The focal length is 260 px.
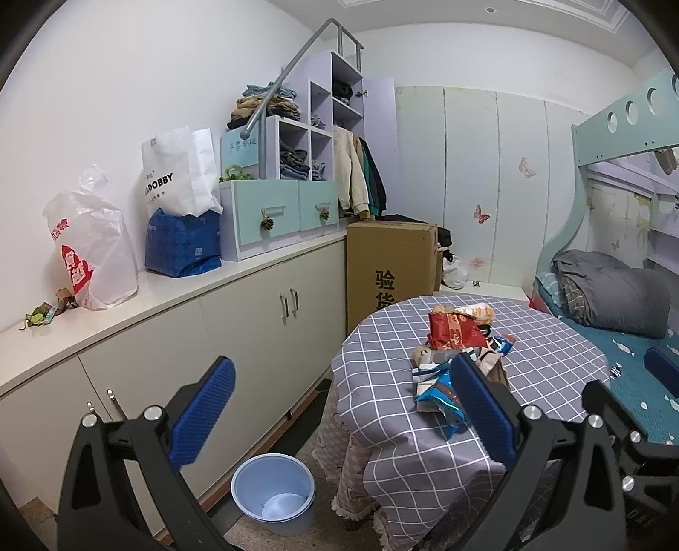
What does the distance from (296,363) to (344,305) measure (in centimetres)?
49.5

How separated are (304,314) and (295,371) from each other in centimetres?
26.8

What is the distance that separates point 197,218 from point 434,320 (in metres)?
0.748

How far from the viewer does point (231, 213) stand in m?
0.860

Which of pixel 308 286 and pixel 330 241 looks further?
pixel 330 241

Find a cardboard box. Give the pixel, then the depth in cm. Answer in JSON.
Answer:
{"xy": [390, 271], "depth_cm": 133.1}

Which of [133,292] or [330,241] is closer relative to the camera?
[133,292]

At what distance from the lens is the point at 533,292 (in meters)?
1.589

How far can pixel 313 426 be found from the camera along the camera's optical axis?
3.554 ft

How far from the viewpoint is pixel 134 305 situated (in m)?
0.517

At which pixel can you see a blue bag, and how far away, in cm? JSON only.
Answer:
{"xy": [183, 243], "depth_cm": 73.4}

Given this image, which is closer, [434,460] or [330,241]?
[434,460]

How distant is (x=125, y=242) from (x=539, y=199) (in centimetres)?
225.1

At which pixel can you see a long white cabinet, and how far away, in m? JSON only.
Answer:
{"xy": [237, 313], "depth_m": 0.781}

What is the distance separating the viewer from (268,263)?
2.950 feet

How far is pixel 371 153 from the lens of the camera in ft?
5.913

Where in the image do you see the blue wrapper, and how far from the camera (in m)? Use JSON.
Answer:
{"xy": [437, 396], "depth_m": 0.286}

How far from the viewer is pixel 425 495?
242 mm

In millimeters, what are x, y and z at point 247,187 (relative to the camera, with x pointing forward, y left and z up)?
(882, 337, 325)

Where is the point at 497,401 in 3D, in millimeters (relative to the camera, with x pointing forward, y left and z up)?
(70, -54, -43)

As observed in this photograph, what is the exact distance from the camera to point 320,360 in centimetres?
132.6

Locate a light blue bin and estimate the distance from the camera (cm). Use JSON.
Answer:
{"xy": [275, 492], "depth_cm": 67.6}
